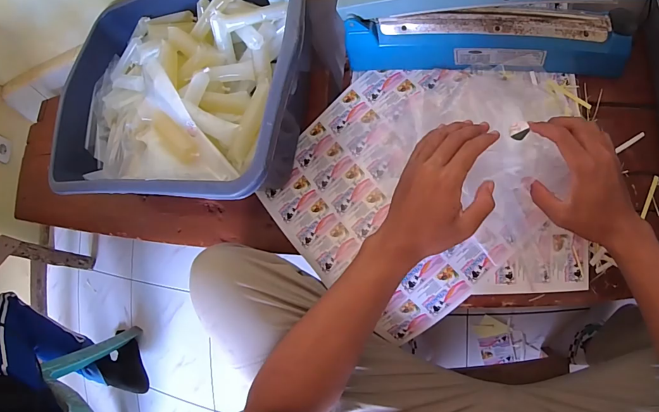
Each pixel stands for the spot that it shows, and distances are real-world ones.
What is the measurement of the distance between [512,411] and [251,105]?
527 millimetres

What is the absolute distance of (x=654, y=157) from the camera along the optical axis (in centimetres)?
39.1

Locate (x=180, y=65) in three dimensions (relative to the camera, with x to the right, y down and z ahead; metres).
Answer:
(-0.248, -0.211, 0.558)

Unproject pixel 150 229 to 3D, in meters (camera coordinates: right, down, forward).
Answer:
(-0.324, 0.047, 0.642)

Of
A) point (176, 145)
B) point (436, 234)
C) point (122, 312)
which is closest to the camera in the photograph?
point (436, 234)

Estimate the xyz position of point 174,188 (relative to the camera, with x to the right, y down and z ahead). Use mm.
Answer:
(-192, -17, 448)

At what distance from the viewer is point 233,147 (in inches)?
20.10

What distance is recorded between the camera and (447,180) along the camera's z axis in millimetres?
365

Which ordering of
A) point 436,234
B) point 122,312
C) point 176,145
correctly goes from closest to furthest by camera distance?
point 436,234
point 176,145
point 122,312

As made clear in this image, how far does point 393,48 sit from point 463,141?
181 millimetres

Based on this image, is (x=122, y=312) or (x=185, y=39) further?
(x=122, y=312)

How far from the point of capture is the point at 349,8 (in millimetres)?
440

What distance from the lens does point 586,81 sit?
0.438 meters

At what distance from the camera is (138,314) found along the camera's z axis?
0.991 m

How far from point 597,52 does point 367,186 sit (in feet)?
1.176

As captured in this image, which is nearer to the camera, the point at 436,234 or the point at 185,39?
the point at 436,234

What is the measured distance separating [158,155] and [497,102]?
18.36 inches

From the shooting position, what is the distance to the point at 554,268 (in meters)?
0.420

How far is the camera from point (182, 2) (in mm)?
572

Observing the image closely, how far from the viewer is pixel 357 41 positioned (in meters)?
0.480

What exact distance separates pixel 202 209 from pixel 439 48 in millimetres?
429

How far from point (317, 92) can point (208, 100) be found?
16.9 centimetres
